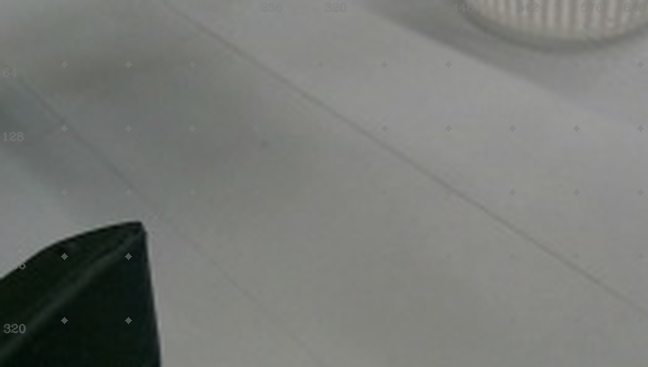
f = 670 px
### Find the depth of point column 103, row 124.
36.8cm

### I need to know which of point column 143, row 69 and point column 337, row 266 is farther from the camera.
Point column 143, row 69

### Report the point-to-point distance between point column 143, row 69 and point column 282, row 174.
12.3cm

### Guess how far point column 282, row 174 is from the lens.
31.7cm

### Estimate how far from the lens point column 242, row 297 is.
27.8cm

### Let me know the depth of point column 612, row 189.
26.6cm

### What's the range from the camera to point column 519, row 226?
26.6cm

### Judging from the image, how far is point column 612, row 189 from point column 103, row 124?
25.5cm

